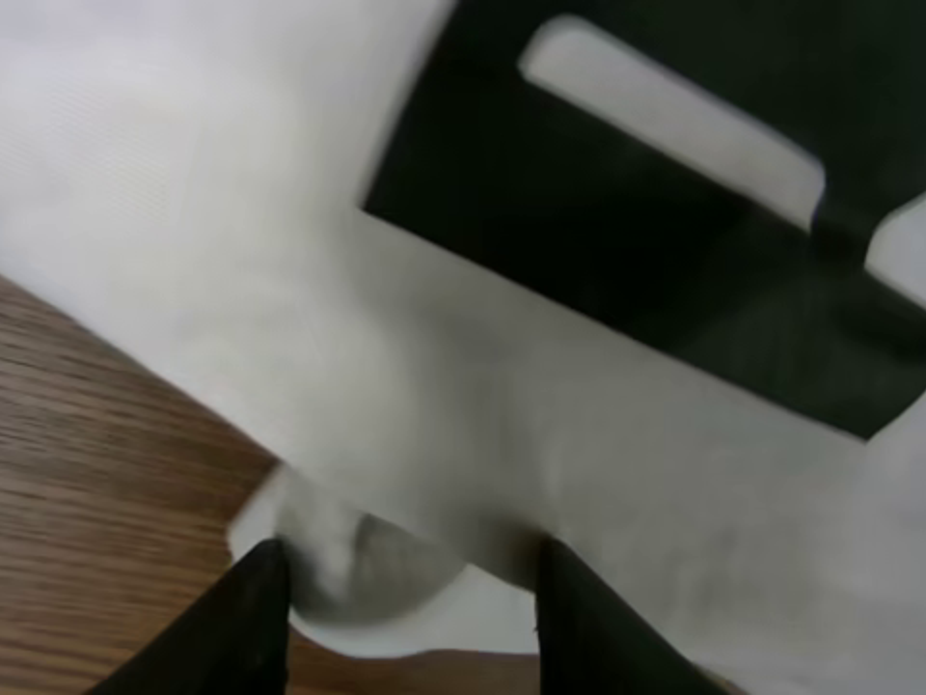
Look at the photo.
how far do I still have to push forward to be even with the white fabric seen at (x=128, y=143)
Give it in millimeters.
20 mm

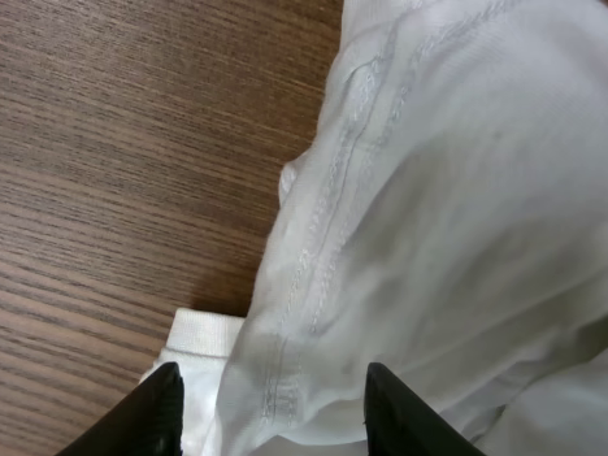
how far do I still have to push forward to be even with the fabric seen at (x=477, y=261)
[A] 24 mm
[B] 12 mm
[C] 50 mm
[C] 50 mm

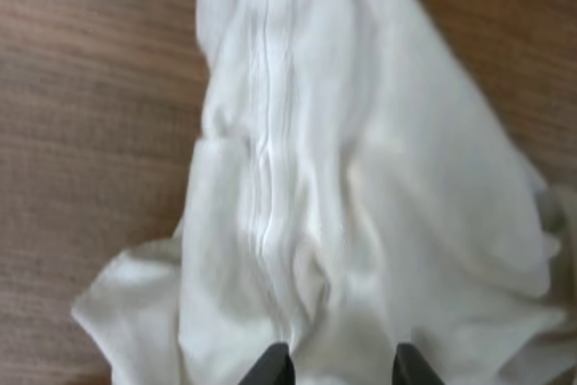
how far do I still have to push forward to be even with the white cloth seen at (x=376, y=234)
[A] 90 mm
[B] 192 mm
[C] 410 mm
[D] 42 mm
[D] 42 mm

